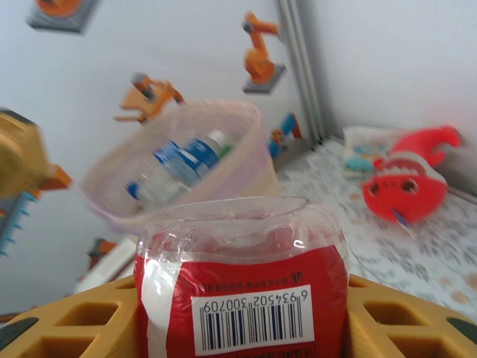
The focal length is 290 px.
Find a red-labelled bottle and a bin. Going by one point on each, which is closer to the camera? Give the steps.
Red-labelled bottle: at (242, 298), depth ≈ 6.1 cm
Bin: at (242, 161), depth ≈ 35.1 cm
Depths: 6.1 < 35.1
Answer: red-labelled bottle
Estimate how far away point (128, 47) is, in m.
0.551
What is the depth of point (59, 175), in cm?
58.8
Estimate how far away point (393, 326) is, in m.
0.061
